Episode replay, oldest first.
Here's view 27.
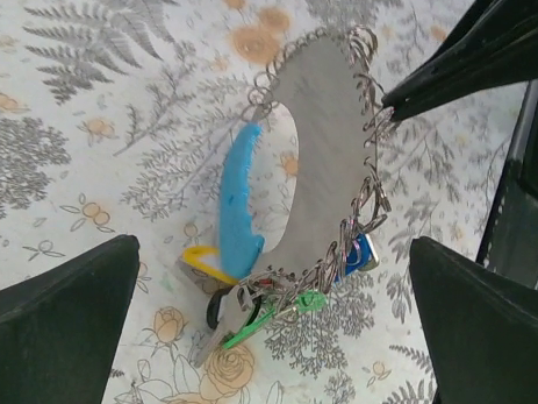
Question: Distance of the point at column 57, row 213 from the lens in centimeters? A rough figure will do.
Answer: 26

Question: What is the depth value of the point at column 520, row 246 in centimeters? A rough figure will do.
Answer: 35

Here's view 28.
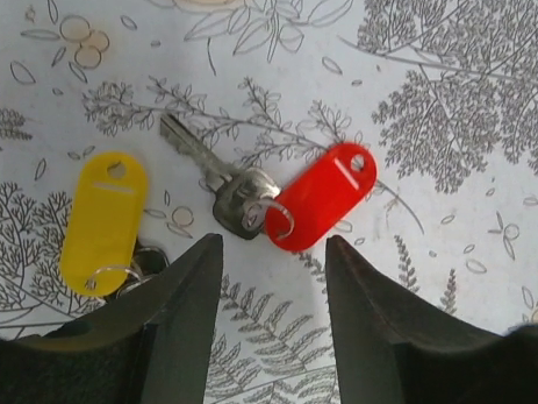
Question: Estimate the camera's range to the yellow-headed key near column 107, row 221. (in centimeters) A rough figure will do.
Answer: 15

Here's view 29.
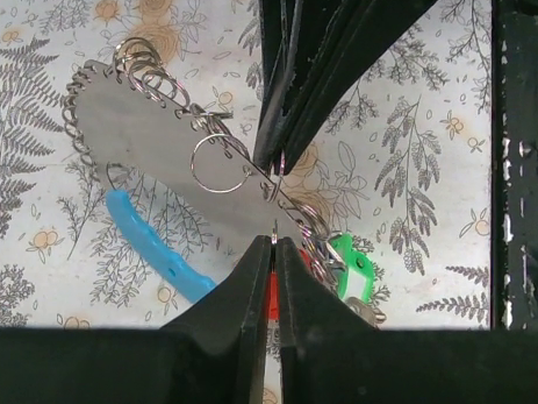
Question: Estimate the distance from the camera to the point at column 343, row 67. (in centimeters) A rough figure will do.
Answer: 13

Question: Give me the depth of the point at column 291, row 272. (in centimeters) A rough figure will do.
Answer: 11

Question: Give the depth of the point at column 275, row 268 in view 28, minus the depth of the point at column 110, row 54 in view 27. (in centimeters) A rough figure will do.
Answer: -16

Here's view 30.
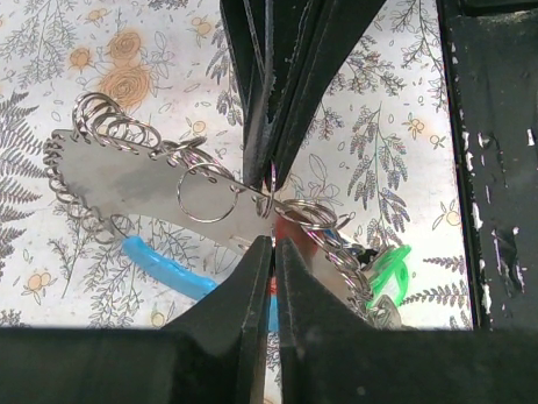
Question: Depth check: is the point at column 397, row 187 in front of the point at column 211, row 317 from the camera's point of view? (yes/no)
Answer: no

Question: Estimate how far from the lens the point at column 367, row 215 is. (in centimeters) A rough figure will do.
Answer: 27

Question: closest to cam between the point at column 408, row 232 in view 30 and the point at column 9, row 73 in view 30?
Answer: point at column 408, row 232 in view 30

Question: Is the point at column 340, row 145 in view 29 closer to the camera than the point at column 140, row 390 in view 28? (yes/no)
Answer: no

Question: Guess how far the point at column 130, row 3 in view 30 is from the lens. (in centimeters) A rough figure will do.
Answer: 38

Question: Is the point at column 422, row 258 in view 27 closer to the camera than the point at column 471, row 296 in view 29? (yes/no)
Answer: yes

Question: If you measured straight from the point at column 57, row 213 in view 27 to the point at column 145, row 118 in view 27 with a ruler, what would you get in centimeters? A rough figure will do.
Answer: 9

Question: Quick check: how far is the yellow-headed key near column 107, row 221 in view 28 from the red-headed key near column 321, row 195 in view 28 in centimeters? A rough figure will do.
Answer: 7

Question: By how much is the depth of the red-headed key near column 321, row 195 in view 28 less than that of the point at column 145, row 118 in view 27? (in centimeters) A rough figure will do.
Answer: 14

